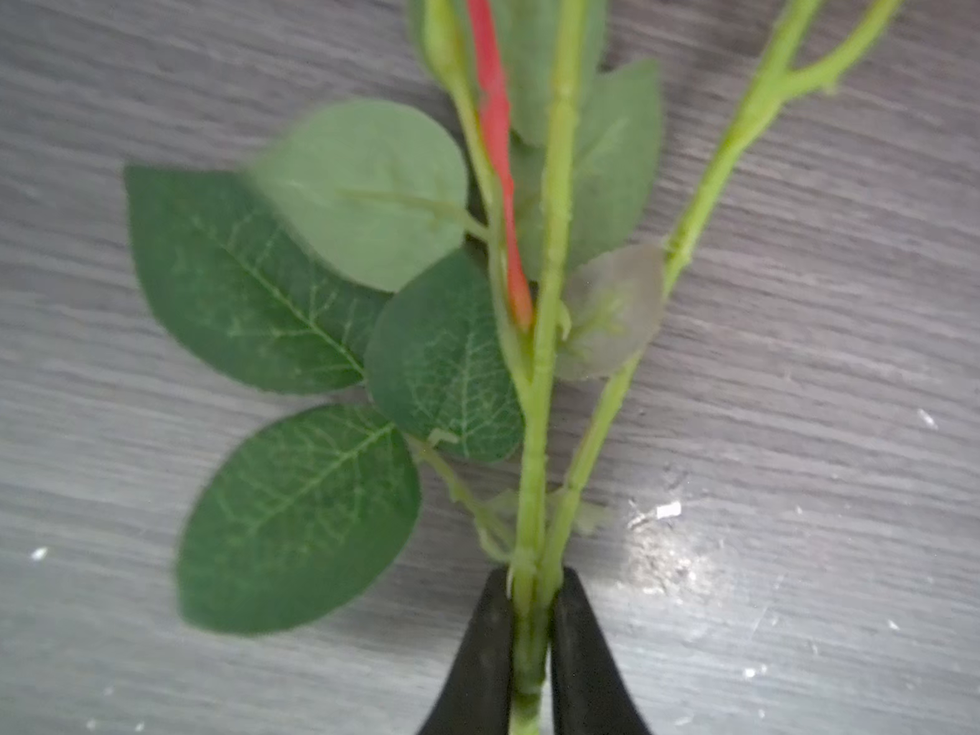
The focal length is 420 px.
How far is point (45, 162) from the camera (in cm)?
7.9
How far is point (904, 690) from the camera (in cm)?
10.6
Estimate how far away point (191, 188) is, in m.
0.077
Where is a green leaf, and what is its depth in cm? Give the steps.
Position in the image: (279, 322)
Edges: (184, 346), (282, 225)
Size in pixels = sqrt((282 - 184)**2 + (346 - 225)**2) = 156 px
Physical size ~ 2.9 cm
Depth = focal length * physical size / size in pixels = 420 * 2.9 / 156 = 7.8 cm
